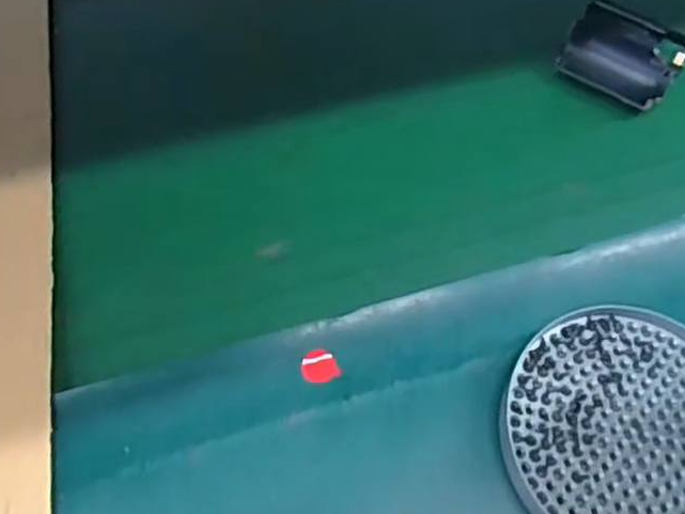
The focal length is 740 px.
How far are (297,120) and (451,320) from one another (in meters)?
0.17

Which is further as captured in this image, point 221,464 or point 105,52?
point 105,52

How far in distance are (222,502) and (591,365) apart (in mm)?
182

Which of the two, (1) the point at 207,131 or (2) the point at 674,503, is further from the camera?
(1) the point at 207,131

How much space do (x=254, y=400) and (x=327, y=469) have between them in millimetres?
47

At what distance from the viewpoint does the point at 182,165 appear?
43.4 centimetres

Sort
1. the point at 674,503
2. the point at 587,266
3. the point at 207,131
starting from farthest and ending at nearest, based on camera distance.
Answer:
the point at 207,131, the point at 587,266, the point at 674,503

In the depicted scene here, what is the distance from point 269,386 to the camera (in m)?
0.36

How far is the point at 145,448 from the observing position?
35.1cm

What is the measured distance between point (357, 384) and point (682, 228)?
19.9 centimetres

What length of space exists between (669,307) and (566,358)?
7.7 centimetres

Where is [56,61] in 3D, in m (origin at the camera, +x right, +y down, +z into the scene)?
(-0.183, -0.125, 0.460)

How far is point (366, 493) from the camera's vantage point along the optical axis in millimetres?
346

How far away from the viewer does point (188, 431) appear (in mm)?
354

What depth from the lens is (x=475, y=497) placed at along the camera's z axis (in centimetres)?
34.4

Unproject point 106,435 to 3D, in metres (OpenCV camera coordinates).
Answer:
(-0.109, 0.081, 0.352)

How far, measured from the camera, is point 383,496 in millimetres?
345

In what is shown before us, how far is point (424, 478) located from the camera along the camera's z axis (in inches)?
13.72

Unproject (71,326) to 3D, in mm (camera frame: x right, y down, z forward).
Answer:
(-138, 34, 383)

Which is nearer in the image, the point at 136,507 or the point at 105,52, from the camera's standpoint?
the point at 136,507

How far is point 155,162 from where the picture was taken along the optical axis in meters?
0.43

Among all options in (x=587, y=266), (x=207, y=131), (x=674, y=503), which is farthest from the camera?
(x=207, y=131)

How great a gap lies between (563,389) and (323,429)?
0.11 metres
